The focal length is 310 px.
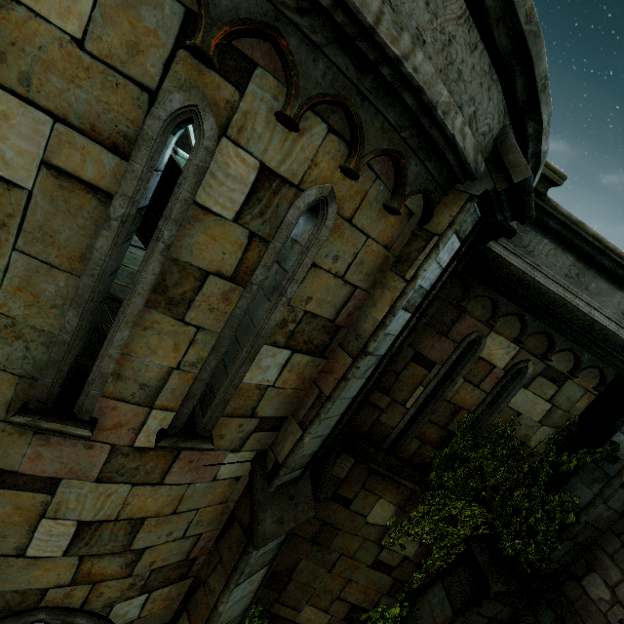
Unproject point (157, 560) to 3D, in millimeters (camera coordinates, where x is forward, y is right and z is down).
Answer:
(3547, -1757, 2821)

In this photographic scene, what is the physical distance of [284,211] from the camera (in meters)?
2.34

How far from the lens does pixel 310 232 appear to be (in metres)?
2.52

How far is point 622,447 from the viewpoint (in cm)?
462

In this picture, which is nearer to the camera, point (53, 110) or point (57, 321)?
point (53, 110)

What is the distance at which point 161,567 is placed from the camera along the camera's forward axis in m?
3.65

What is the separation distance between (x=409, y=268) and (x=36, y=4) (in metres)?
3.06

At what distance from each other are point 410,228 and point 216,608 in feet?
15.9

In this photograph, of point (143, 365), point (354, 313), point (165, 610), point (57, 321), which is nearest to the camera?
point (57, 321)

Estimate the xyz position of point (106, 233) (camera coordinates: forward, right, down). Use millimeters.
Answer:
(2008, -1321, -505)

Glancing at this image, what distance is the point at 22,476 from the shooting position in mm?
2547

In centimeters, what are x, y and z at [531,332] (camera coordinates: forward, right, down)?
(482, 340, 32)

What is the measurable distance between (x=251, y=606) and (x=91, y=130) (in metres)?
5.85

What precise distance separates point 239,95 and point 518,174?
2.21 m

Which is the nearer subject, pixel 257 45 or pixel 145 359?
pixel 257 45

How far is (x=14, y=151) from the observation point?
6.01 feet

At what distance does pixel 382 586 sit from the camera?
19.5 feet

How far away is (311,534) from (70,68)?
267 inches

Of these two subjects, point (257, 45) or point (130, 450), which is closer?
point (257, 45)

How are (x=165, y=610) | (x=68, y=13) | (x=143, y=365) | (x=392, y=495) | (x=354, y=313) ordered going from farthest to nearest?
(x=392, y=495), (x=165, y=610), (x=354, y=313), (x=143, y=365), (x=68, y=13)

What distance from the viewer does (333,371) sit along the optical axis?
339cm

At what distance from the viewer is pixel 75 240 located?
6.66ft

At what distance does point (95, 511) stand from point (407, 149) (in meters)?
4.19
